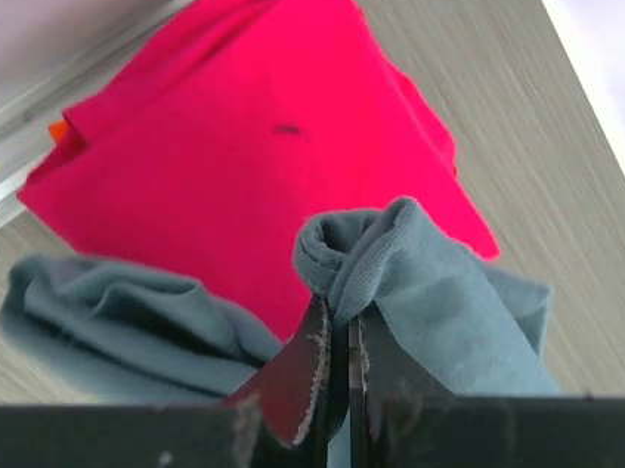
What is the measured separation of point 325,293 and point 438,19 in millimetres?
459

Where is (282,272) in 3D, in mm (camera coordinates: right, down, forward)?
(-16, 22, 337)

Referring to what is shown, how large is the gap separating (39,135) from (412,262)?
0.34 m

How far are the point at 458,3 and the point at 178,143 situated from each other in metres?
0.35

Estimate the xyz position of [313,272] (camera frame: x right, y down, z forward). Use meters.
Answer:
(0.001, 0.009, 0.138)

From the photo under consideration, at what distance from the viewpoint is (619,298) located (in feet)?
2.18

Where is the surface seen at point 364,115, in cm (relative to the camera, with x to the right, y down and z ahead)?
(3.3, -7.4, 36.4)

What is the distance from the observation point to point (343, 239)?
0.467 ft

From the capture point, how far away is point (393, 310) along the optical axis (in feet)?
0.45

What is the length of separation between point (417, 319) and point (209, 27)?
239 millimetres

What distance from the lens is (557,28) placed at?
591 millimetres

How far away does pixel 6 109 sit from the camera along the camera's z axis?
39.8 cm

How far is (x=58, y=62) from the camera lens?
40.0 cm

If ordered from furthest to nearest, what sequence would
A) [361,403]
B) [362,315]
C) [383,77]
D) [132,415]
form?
[383,77], [362,315], [361,403], [132,415]

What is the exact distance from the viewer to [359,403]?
0.08 metres

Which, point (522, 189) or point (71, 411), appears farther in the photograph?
point (522, 189)

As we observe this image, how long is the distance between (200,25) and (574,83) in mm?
449

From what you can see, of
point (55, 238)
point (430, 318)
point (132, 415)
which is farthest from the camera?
point (55, 238)

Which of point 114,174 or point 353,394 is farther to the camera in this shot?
point 114,174

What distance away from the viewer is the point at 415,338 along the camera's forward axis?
0.14 metres

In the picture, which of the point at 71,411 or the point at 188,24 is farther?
the point at 188,24

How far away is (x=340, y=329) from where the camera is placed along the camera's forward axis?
0.384 feet
